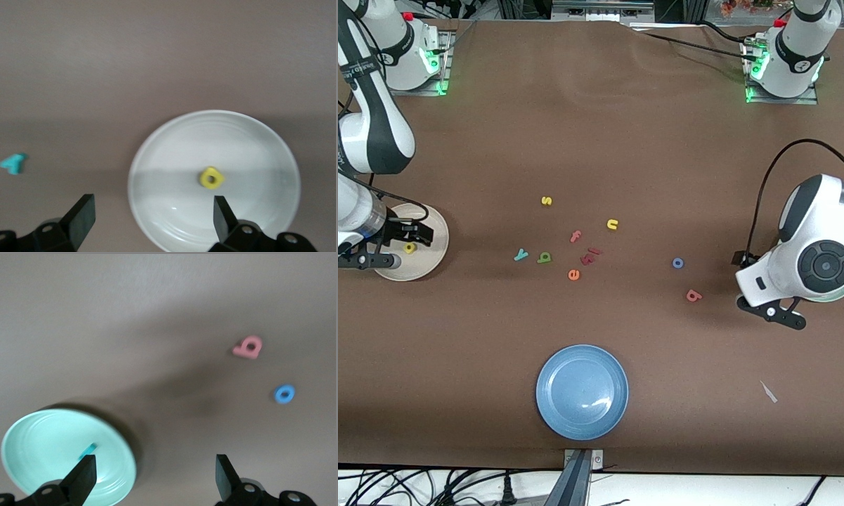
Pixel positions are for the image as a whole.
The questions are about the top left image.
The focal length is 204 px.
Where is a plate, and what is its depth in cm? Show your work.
Location: (173, 158)
Opposite edges: (128, 195), (296, 163)
Span in the image = √((296 - 128)² + (195 - 163)²) = 171 px
Physical span ≈ 19.8 cm
Depth = focal length · physical span / span in the image = 204 · 19.8 / 171 = 23.6 cm
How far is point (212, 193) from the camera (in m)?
0.26
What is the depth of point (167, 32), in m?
0.23
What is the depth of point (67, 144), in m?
0.27
